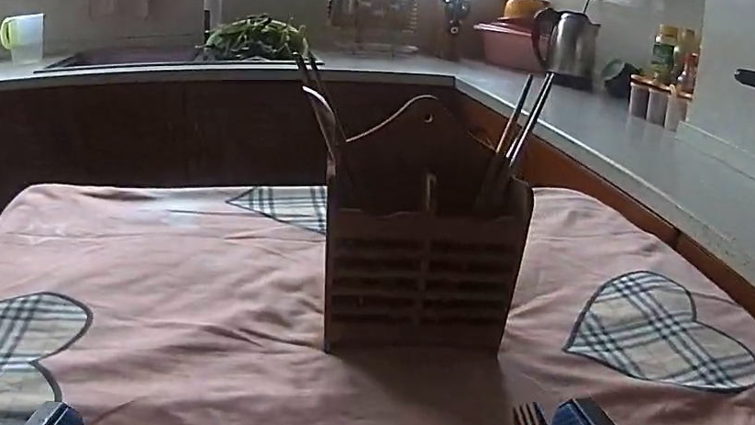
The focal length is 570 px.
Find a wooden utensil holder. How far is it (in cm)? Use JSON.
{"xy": [426, 258], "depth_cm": 39.4}
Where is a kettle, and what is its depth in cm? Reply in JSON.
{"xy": [570, 47], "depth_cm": 143.9}
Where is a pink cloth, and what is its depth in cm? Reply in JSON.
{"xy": [175, 373], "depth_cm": 38.8}
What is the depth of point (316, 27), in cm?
183.4
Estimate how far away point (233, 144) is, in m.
1.469
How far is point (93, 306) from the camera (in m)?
0.460
